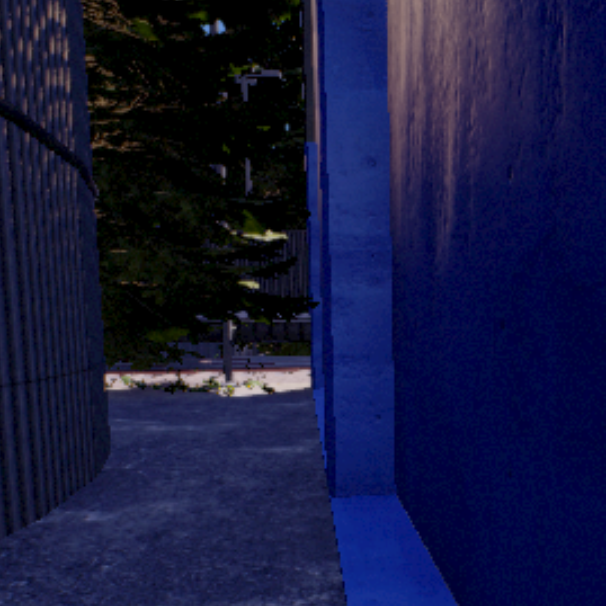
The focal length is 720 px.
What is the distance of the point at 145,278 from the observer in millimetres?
12389

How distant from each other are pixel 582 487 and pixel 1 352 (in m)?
4.37

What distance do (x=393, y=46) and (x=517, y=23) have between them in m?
3.08

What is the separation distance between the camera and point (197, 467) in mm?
7155

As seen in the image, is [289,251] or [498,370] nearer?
[498,370]

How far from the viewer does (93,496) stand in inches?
239

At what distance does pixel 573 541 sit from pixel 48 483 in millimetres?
4743

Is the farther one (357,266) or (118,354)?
(118,354)

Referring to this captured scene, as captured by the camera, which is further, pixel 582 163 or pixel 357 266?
pixel 357 266

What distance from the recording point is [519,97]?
2208 millimetres

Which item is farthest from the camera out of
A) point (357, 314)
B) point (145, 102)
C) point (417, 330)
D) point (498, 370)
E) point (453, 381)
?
point (145, 102)

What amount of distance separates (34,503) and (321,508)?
78.0 inches

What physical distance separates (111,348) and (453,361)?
35.6 feet

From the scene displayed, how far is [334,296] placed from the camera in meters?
5.45

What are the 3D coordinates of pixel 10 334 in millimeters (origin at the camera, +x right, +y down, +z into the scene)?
(-1875, 258, 5281)

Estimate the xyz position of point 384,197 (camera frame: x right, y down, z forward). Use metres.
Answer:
(0.63, -0.76, 5.47)

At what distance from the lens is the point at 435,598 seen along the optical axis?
3.21 metres

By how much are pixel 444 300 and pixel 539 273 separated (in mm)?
1398

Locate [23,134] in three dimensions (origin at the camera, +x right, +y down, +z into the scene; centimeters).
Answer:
(-186, -112, 575)

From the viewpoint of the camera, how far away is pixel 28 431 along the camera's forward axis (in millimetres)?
5385

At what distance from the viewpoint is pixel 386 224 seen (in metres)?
5.47

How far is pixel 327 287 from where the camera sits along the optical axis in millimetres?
5474

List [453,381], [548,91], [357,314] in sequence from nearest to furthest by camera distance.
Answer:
[548,91]
[453,381]
[357,314]
